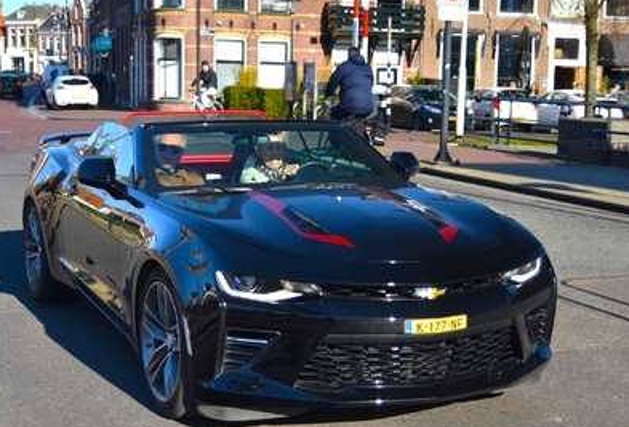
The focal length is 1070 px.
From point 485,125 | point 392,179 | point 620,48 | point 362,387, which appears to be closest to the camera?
point 362,387

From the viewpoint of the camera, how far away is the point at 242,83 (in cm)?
3598

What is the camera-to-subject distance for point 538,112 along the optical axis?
34410 mm

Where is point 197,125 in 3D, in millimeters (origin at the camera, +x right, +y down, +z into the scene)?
(-671, -505, 6158)

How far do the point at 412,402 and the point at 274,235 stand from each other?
943 millimetres

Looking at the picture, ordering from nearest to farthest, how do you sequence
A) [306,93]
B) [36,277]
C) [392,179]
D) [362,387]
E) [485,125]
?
[362,387] → [392,179] → [36,277] → [306,93] → [485,125]

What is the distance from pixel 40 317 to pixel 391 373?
3351 millimetres

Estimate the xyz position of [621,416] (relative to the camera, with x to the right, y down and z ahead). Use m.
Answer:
(1.46, 0.96, 5.06)

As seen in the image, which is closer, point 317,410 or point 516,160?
point 317,410

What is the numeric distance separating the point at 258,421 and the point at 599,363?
2.17 meters

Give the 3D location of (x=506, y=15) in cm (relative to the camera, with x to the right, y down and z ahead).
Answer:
(839, -867, 4694)

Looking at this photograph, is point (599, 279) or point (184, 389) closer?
point (184, 389)

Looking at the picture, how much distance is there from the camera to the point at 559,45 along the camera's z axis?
48145mm

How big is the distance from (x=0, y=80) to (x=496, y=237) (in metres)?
64.7

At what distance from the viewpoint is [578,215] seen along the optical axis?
12723 mm

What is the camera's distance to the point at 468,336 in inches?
180

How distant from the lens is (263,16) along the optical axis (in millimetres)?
44771

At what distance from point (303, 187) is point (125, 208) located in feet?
3.13

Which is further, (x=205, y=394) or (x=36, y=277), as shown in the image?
(x=36, y=277)

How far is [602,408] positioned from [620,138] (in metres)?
14.6

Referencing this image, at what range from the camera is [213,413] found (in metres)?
4.59

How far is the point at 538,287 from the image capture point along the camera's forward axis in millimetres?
4925

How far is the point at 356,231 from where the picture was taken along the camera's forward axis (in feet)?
15.7
